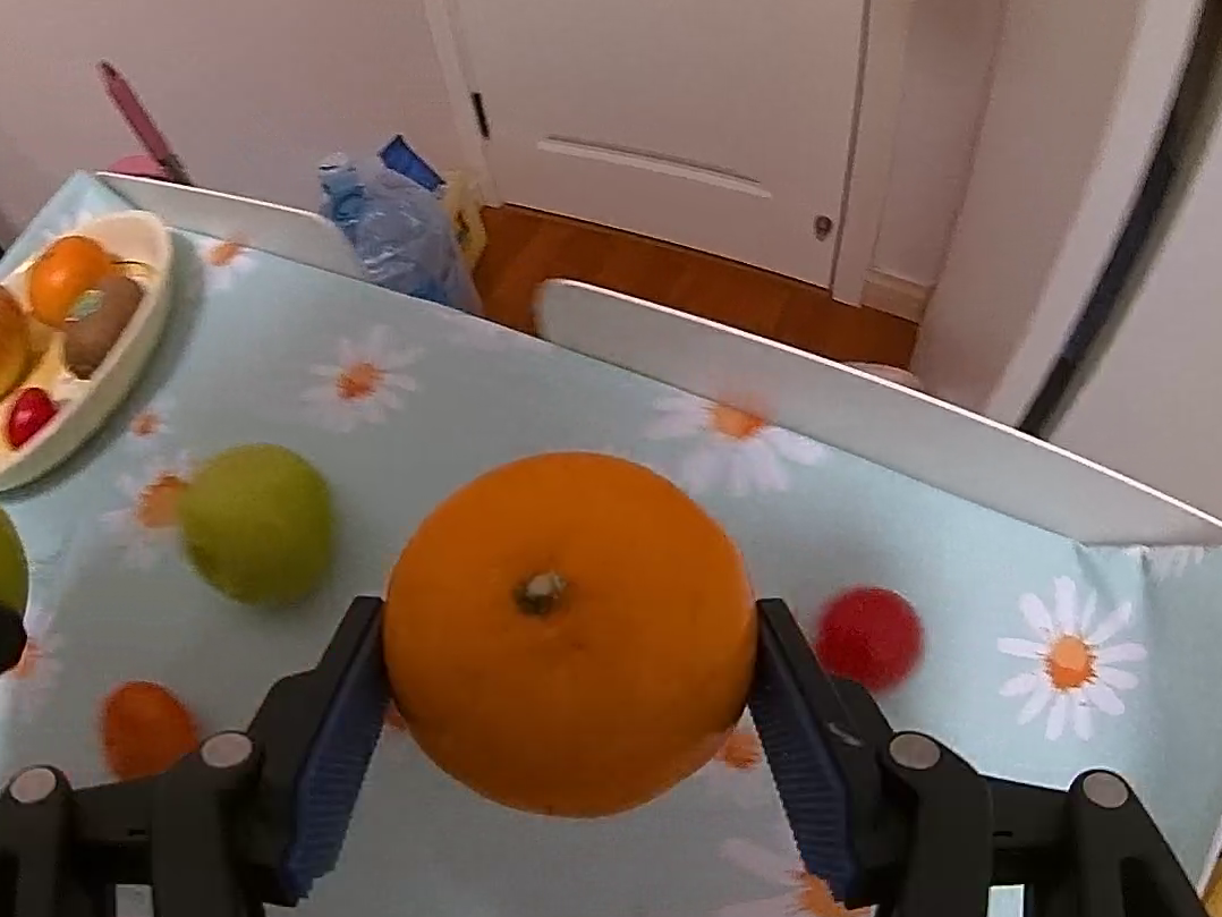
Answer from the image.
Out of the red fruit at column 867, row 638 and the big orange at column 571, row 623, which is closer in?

The big orange is the nearer one.

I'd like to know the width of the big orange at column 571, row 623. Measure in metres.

Just about 0.056 m.

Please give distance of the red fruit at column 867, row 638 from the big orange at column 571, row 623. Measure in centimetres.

Just about 12.0 cm.

